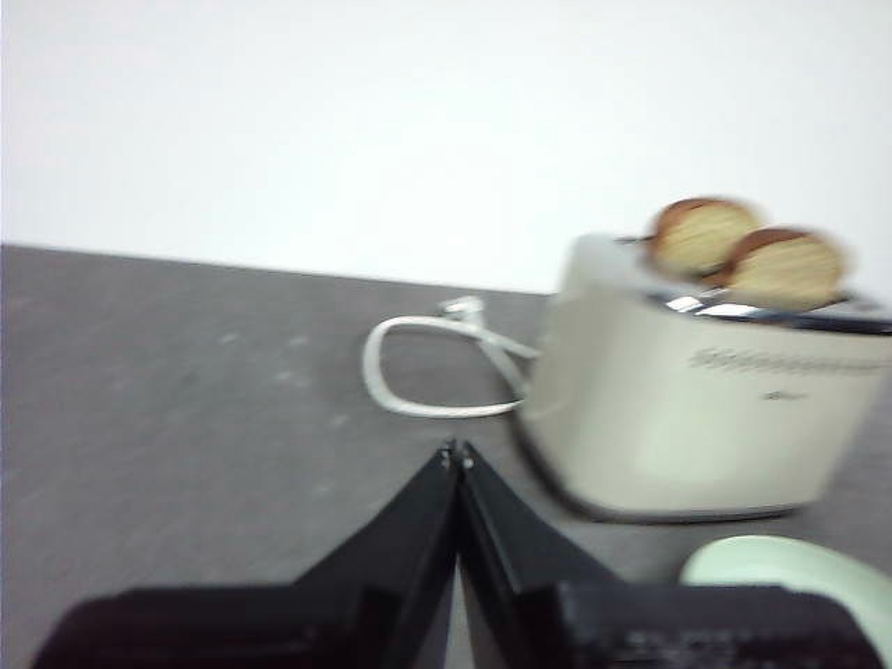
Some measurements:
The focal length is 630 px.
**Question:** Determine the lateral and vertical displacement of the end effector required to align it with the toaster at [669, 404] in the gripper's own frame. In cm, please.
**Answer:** right: 14.0 centimeters, down: 11.6 centimeters

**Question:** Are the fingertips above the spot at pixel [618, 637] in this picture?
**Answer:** yes

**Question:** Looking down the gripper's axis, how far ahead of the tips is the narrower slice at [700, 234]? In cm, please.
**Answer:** about 37.2 centimeters

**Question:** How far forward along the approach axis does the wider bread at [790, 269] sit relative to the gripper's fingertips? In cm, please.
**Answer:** about 30.1 centimeters

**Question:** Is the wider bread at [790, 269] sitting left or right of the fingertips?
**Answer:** right

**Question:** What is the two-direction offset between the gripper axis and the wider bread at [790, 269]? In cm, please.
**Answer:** right: 22.5 centimeters, down: 3.7 centimeters

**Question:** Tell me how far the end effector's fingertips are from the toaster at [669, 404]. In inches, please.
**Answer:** about 12.4 inches

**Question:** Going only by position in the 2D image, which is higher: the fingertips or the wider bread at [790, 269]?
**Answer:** the wider bread at [790, 269]

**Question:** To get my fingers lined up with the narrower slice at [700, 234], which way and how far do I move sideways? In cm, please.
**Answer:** right: 18.9 centimeters

